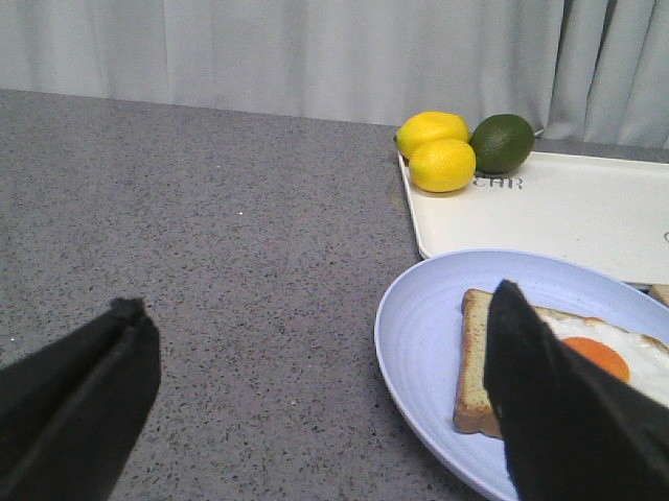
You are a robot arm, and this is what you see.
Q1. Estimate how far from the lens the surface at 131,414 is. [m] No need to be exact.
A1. 0.09 m.

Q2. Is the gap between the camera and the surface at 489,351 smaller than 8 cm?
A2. No.

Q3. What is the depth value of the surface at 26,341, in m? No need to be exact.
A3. 0.33 m.

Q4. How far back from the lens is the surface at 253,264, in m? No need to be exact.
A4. 0.42 m.

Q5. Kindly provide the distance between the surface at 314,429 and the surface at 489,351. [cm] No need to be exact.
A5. 21 cm.

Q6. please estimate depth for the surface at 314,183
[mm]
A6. 554 mm.

